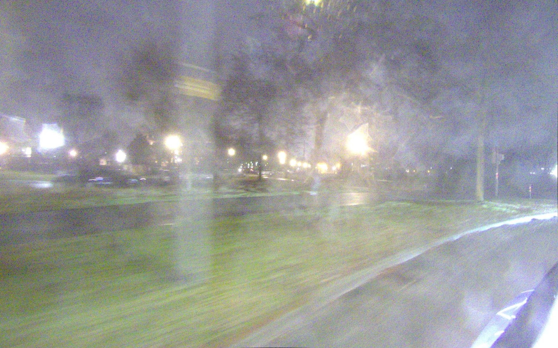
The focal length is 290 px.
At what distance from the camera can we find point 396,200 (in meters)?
13.6

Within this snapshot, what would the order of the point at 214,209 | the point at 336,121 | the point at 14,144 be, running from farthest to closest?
the point at 14,144 → the point at 214,209 → the point at 336,121

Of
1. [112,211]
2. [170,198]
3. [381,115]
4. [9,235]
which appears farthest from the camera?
[381,115]

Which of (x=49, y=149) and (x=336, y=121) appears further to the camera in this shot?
(x=49, y=149)

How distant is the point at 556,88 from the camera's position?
13.3 m

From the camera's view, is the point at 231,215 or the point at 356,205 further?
the point at 356,205

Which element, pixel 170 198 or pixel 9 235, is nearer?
pixel 9 235

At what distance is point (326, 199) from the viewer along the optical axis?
43.3ft

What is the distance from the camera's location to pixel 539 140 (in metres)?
29.5

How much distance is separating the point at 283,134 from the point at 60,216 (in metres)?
20.6

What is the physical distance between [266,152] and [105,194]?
16235 mm

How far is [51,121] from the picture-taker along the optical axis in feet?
205

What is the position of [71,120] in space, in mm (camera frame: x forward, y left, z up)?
(61933, 43758, 10436)

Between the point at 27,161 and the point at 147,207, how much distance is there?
2010 inches

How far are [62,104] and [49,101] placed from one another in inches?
95.6

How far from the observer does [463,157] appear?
53691 mm

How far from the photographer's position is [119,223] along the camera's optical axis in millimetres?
6938

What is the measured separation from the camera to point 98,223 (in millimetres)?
6911

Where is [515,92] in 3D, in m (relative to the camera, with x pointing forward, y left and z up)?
(13.53, -11.25, 3.54)

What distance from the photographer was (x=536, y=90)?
13.8 meters

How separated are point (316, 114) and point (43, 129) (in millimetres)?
74071

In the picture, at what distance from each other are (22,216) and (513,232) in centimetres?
1243

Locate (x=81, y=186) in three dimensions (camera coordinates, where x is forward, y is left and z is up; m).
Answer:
(16.74, 11.22, -0.91)
